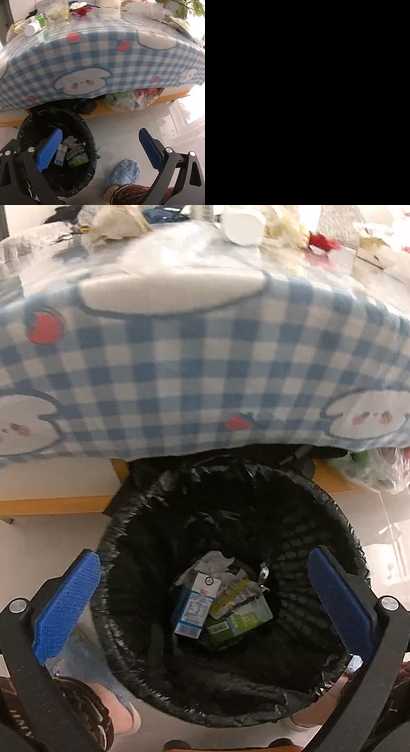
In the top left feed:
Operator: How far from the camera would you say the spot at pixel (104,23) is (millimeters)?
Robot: Roughly 141 mm
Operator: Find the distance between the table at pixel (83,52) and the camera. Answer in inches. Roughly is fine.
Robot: Roughly 5 in
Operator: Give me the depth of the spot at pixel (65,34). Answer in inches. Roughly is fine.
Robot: Roughly 5 in
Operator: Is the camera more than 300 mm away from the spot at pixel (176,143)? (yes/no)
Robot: Yes
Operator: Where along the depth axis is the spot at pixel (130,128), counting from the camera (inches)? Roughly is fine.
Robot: Roughly 20 in
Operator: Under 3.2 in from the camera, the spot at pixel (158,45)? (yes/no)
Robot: No
